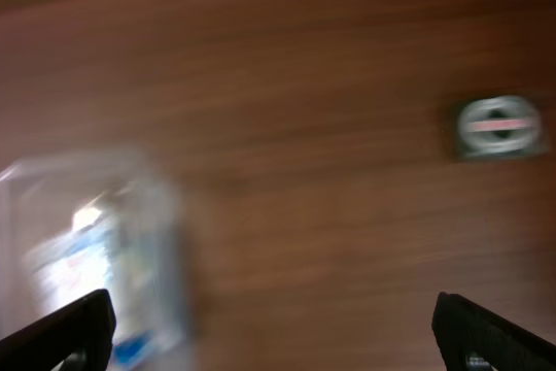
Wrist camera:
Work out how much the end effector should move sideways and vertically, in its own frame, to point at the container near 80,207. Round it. Left 23 cm, down 11 cm.
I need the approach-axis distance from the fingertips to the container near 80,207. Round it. 26 cm.
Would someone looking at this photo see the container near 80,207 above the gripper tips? Yes.
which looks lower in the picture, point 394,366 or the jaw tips Point 394,366.
